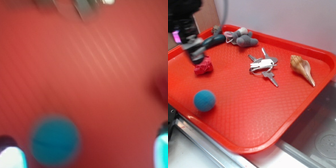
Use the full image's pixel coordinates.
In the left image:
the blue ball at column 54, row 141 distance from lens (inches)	6.8
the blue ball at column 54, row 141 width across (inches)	1.8
